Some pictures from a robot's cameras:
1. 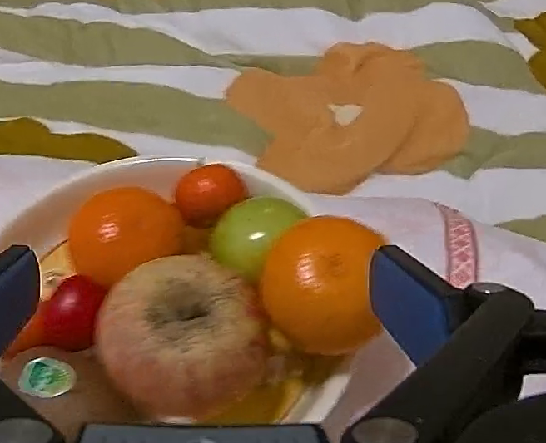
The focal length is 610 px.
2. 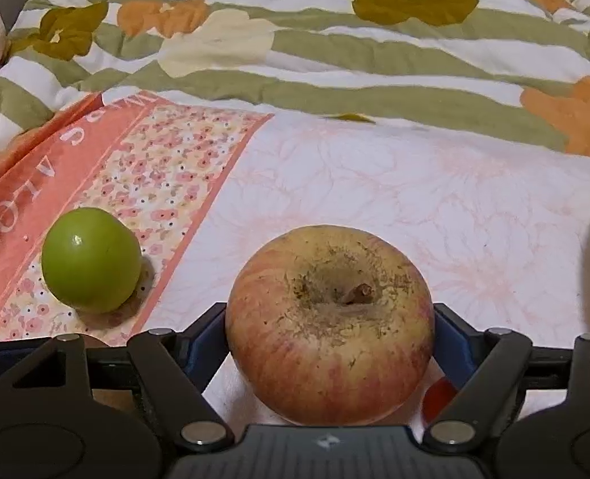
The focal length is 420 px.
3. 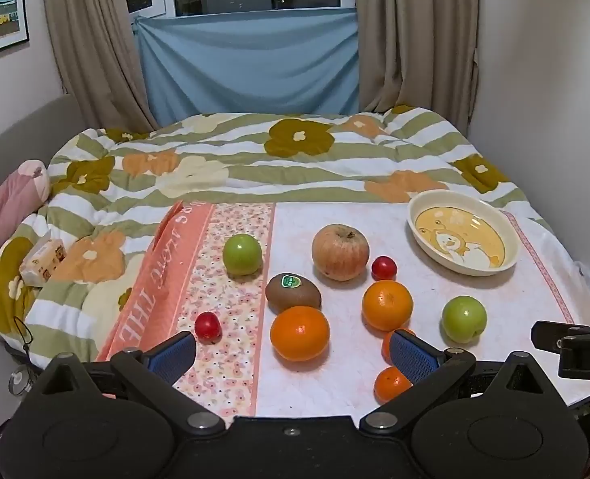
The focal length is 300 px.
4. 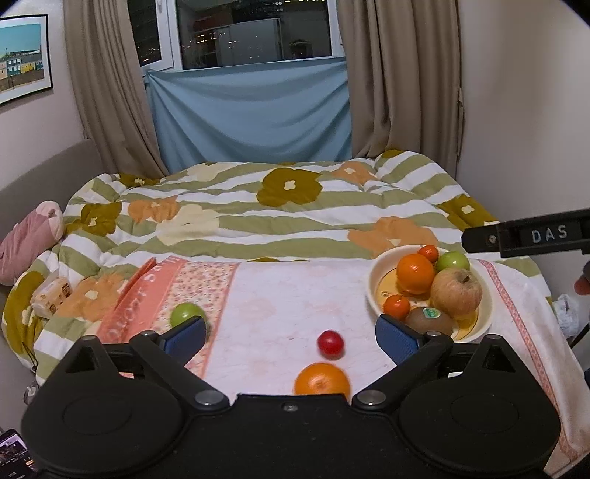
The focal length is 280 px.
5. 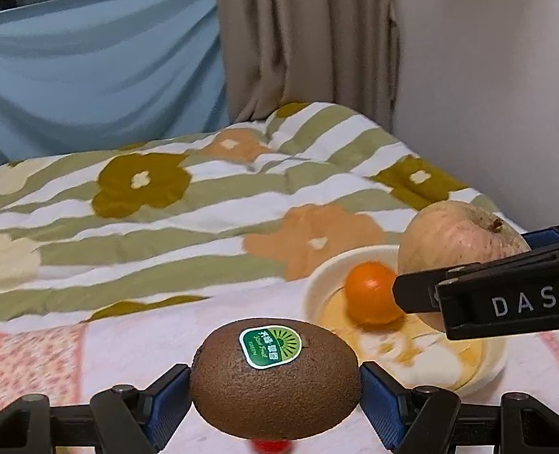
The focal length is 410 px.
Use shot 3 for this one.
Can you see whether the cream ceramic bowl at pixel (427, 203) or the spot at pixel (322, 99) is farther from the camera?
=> the spot at pixel (322, 99)
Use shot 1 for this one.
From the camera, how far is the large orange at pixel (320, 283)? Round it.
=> 24 cm
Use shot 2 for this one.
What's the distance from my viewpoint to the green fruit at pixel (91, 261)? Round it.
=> 18 cm
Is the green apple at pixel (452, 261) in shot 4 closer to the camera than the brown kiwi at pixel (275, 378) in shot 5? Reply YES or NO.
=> NO
